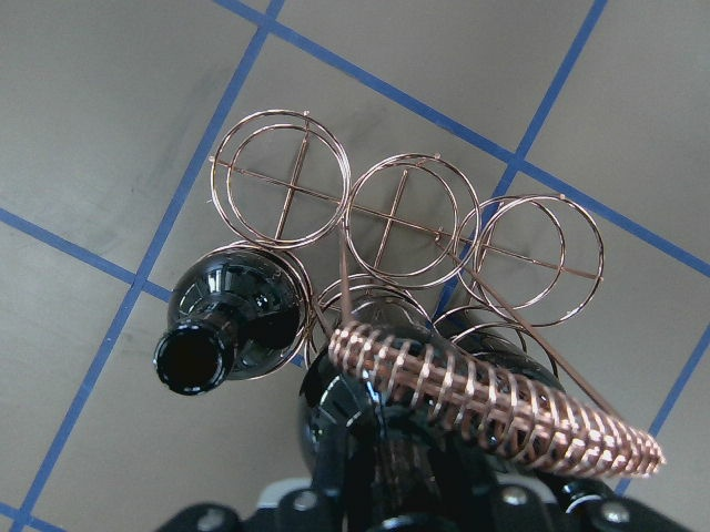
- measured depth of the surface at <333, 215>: 43.4 centimeters
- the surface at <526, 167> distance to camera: 43.7 centimeters
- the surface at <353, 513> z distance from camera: 10.8 centimeters
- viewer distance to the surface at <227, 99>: 41.9 centimeters
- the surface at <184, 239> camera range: 43.1 centimeters
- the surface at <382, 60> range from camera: 42.1 centimeters
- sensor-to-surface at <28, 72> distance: 40.9 centimeters
